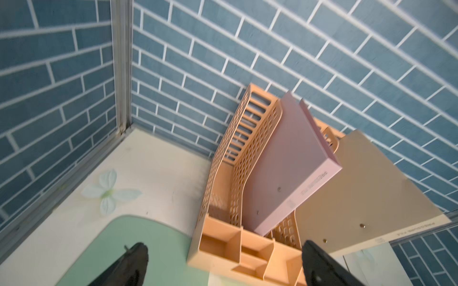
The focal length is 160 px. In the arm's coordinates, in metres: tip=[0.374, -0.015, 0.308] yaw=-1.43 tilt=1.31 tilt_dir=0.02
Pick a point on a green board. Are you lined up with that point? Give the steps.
Green board: pixel (131, 229)
Going straight down, the gripper lands: below the image
Gap right in the image ≈ -0.082 m
Gap up in the image ≈ 0.105 m
Image right, in the arm's axes = (cos(yaw), sin(yaw)) = (cos(-1.43), sin(-1.43)) = (0.140, -0.990)
Image up, in the arm's axes = (-sin(yaw), cos(yaw)) = (0.990, 0.140)
Move = gap right * image right + gap up * image up = -0.082 * (0.140, -0.990) + 0.105 * (0.990, 0.140) = (0.092, 0.096) m
Goal = tip + move = (0.374, -0.015) + (0.092, 0.096) = (0.466, 0.081) m
Distance to move = sqrt(0.092^2 + 0.096^2) = 0.133 m
Lined up (within 0.02 m)? 0.133 >= 0.02, so no
